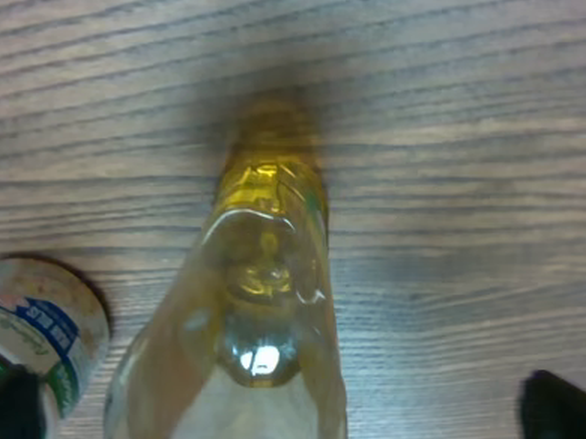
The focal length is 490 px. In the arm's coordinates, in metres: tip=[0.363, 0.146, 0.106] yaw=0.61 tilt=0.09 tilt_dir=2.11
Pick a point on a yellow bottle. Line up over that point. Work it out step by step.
Yellow bottle: at (232, 307)
Spot straight below the gripper: (293, 207)
Error right in the picture ~ -0.012 m
Error up in the picture ~ 0.014 m (as if seen from straight overhead; perspective puts the point's pixel below the landing spot)
Picture right, in the arm's axes = (cos(yaw), sin(yaw)) = (cos(0.61), sin(0.61)) = (0.820, 0.573)
Picture up, in the arm's axes = (-sin(yaw), cos(yaw)) = (-0.573, 0.820)
Move = error right * picture right + error up * picture up = -0.012 * (0.820, 0.573) + 0.014 * (-0.573, 0.820) = (-0.018, 0.005) m
Goal = tip + move = (0.363, 0.146) + (-0.018, 0.005) = (0.345, 0.151) m
Length of the move = sqrt((-0.018)**2 + 0.005**2) = 0.019 m
Lined up before the move (within 0.02 m)? 0.019 < 0.02, so yes
